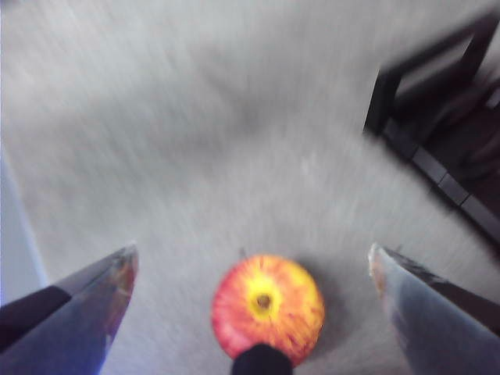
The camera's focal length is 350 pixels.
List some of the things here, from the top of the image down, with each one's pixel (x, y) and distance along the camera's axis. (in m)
1. black plastic crate: [435, 107], 0.287 m
2. red and yellow apple: [273, 301], 0.207 m

